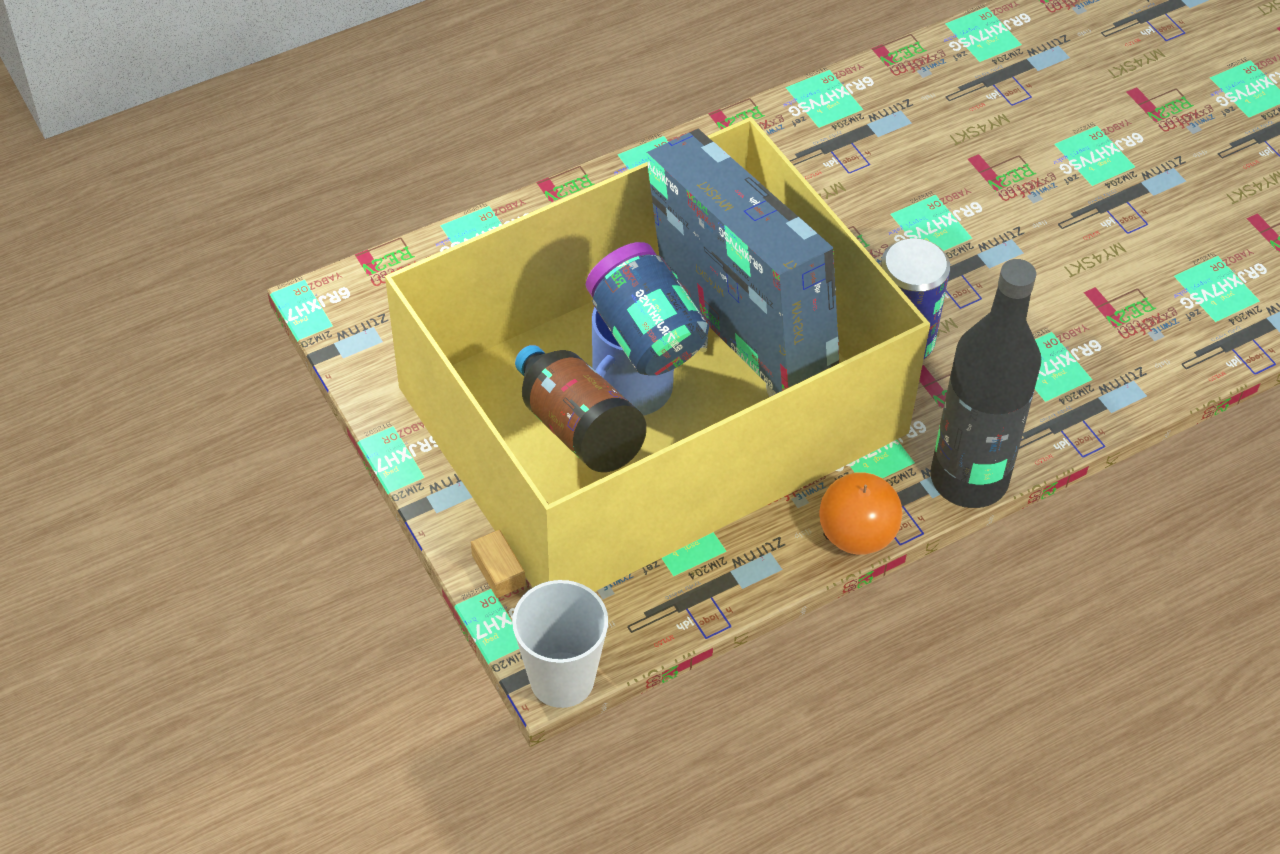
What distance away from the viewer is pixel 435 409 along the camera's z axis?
2.045 m

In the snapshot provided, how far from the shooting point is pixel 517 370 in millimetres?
2149

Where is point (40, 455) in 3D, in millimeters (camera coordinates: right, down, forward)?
(-871, 41, 3165)

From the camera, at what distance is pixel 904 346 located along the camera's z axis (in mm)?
1981

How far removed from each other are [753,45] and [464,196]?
58.6 cm

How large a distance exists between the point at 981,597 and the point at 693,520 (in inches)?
44.63

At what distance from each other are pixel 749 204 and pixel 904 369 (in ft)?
0.695

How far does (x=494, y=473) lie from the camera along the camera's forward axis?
1.953 m

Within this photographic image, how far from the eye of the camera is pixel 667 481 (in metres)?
1.927

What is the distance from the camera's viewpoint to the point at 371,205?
3458 mm

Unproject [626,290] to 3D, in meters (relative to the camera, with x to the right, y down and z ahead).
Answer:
(-0.012, -0.124, 1.978)

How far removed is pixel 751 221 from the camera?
1.953 metres

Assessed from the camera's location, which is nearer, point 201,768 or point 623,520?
point 623,520

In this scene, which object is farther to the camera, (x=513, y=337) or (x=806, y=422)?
(x=513, y=337)

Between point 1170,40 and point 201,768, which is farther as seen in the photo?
point 201,768

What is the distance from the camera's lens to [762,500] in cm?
205.1

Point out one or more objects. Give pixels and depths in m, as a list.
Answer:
- cup [560, 634]: 1.942 m
- box [745, 261]: 1.949 m

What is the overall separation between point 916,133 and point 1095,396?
1.257 feet
